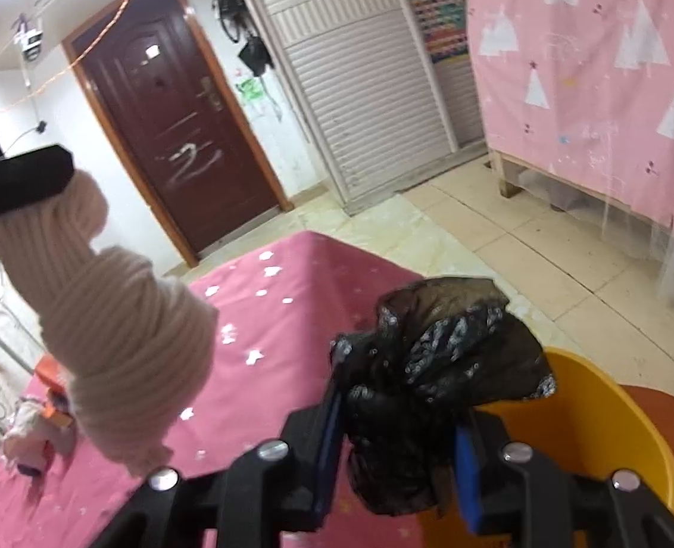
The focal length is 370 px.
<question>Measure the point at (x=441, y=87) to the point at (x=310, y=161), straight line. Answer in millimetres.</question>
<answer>1004 mm.</answer>
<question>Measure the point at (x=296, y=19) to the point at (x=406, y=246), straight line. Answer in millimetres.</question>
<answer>1272 mm.</answer>
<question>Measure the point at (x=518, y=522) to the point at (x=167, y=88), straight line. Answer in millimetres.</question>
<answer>2658 mm.</answer>
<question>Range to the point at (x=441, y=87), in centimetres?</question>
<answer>185 cm.</answer>
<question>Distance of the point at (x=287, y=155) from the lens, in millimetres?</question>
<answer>2439 mm.</answer>
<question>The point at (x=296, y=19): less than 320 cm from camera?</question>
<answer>Yes.</answer>
